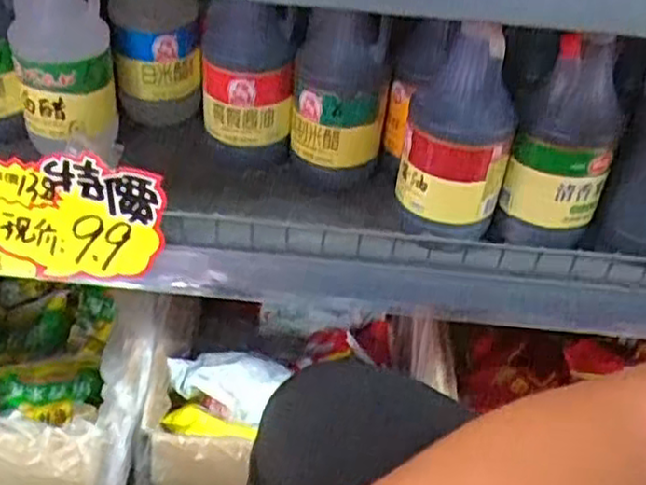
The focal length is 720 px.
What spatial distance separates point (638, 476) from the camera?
0.34 meters

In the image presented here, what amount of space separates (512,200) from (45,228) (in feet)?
1.28

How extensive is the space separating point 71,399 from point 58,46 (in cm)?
37.4

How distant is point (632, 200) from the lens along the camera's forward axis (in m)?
0.61

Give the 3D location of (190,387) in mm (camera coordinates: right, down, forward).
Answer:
(-123, 135, 670)

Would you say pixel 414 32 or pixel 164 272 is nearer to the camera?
pixel 414 32

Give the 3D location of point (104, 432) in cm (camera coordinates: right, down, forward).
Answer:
(-17.8, 15.4, 58.4)

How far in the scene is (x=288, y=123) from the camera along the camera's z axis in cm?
65.2

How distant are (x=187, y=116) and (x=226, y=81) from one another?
0.10 metres

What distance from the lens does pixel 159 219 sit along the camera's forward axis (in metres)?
0.58

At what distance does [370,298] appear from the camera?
0.62 metres

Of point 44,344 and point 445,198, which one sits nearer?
point 445,198

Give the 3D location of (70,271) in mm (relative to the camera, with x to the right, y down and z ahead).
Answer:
(-214, 25, 608)

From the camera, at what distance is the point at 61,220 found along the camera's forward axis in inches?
23.08

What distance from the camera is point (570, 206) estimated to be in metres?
0.61

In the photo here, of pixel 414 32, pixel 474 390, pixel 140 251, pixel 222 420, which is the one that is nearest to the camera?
pixel 414 32

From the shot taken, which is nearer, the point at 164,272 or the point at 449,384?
the point at 164,272

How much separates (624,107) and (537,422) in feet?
1.45

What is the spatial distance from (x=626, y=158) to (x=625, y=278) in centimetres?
10.2

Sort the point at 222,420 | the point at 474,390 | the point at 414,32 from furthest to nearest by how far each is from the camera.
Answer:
the point at 474,390
the point at 222,420
the point at 414,32

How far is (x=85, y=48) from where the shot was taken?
0.63 m

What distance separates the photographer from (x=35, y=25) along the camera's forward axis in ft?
2.04

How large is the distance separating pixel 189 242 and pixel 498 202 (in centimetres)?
26.2
